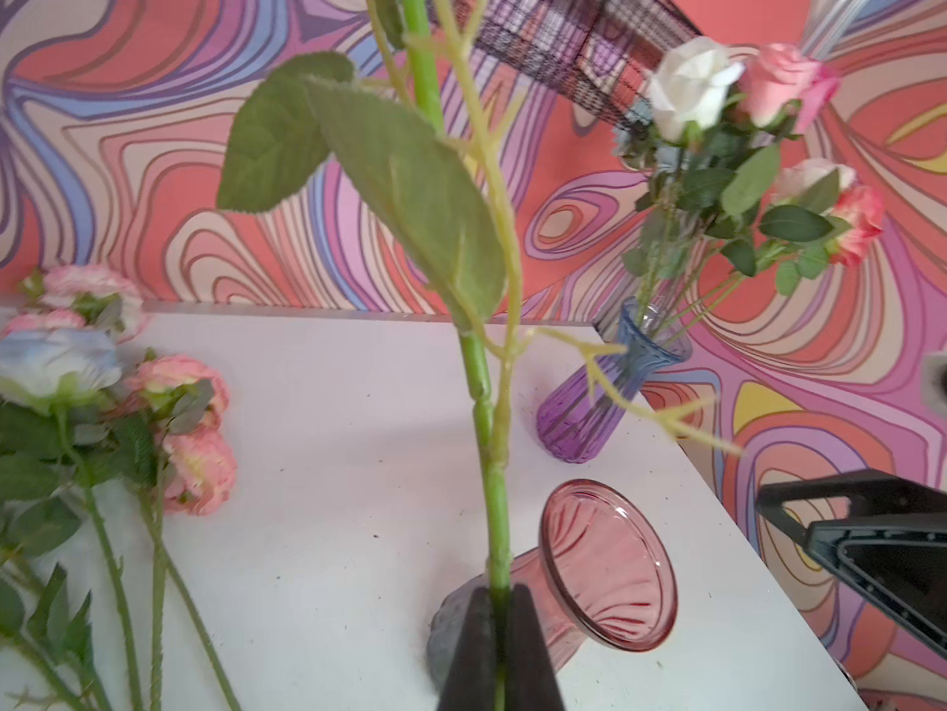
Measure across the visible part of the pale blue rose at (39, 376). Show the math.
Actual size ≈ 5.9 cm
Edges: (37, 331), (41, 412)
Size in the image = √((41 − 37)² + (412 − 331)²) = 81 px
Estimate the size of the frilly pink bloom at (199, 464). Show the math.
Actual size ≈ 6.8 cm
Edges: (198, 428), (201, 514)
Size in the image = √((201 − 198)² + (514 − 428)²) = 86 px
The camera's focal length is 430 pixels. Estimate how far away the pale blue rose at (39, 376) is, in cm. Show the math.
Distance from the camera = focal length × actual size / size in the image = 430 × 5.9 / 81 = 31.3 cm
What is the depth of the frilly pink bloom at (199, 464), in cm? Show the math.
Distance from the camera = focal length × actual size / size in the image = 430 × 6.8 / 86 = 34.0 cm
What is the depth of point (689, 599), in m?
0.558
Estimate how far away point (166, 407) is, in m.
0.367
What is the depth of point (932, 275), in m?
0.558
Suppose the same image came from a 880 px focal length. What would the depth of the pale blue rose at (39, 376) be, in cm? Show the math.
Distance from the camera = focal length × actual size / size in the image = 880 × 5.9 / 81 = 64.1 cm
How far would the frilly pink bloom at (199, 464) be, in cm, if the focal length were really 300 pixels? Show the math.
Distance from the camera = focal length × actual size / size in the image = 300 × 6.8 / 86 = 23.7 cm
